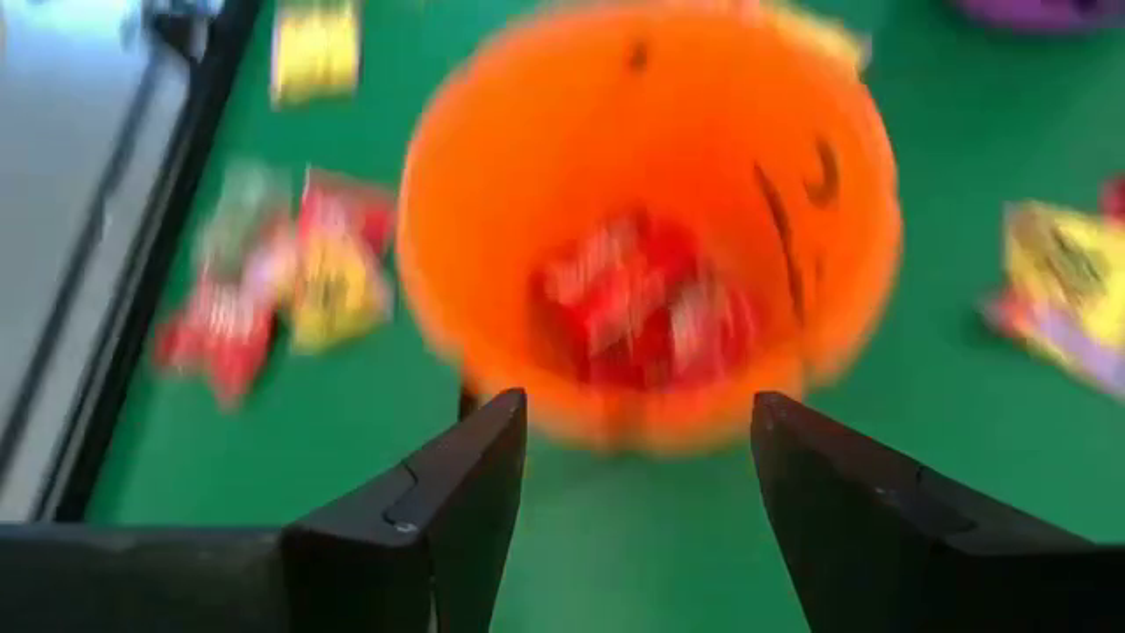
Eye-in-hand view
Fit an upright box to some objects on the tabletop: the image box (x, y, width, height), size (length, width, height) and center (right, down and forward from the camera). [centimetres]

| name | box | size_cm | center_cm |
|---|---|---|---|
| yellow candy wrapper | [292, 232, 100, 121] | [7.0, 5.5, 2.5] | [-13.5, -1.3, 35.1] |

